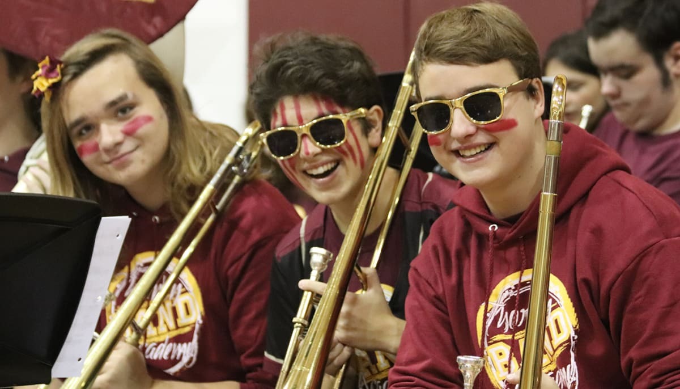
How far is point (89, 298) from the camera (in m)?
3.344
